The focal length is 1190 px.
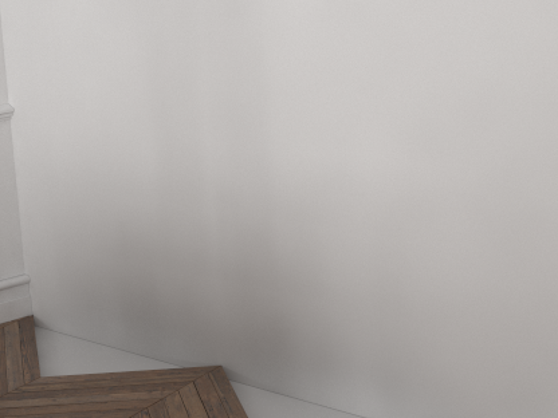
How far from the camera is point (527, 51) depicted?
3.03 meters

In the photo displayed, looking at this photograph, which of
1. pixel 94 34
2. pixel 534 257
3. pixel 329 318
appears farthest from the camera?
pixel 94 34

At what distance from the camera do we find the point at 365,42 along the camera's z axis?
3292mm

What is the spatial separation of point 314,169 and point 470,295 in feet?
1.83

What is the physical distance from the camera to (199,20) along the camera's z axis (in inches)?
142

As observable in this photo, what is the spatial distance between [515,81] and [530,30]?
0.45 feet

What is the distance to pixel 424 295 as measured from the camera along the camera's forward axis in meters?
3.41

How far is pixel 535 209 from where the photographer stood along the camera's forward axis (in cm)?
314

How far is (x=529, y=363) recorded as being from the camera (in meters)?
3.27

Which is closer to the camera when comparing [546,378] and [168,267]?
[546,378]

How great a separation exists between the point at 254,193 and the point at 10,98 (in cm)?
110

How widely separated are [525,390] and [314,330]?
0.65 meters

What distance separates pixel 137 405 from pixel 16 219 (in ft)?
3.33

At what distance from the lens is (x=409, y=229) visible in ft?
11.1

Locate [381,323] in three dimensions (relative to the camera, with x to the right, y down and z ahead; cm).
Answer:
(28, 32, 351)

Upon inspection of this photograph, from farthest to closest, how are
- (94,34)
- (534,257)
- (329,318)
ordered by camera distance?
1. (94,34)
2. (329,318)
3. (534,257)

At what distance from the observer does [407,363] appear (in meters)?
3.50

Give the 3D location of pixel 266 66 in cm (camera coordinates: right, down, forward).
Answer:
(-4, -42, 351)

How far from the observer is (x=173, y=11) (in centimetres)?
366

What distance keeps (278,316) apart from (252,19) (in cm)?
92

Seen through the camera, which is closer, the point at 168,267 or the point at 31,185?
the point at 168,267

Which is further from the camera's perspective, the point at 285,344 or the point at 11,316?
the point at 11,316

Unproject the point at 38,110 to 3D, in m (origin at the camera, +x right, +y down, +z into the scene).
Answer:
(-0.85, -0.34, 4.13)
